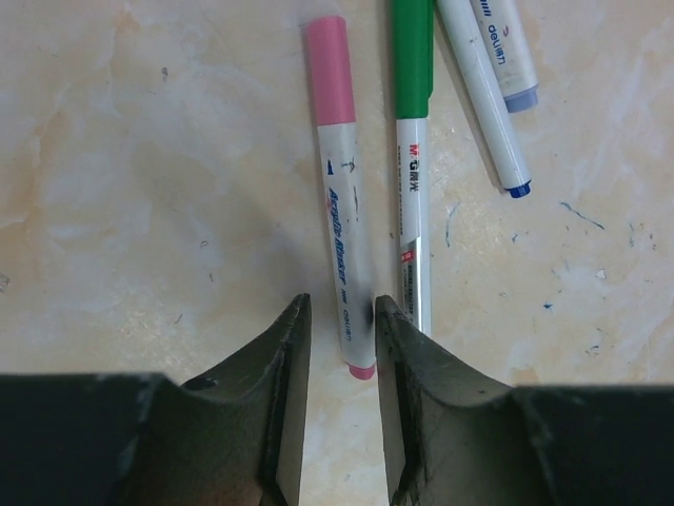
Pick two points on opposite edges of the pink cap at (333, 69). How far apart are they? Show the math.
True size ≈ 1.2 cm
Opposite edges: (310, 72), (350, 68)
Size in the image = sqrt((350 - 310)^2 + (72 - 68)^2) = 40 px
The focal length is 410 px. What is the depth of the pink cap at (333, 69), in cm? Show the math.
Depth = focal length * true size / size in the image = 410 * 1.2 / 40 = 12.3 cm
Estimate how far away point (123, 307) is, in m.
0.143
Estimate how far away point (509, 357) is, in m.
0.175
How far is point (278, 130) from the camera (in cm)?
13.4
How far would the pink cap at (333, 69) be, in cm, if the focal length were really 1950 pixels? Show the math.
Depth = focal length * true size / size in the image = 1950 * 1.2 / 40 = 58.5 cm
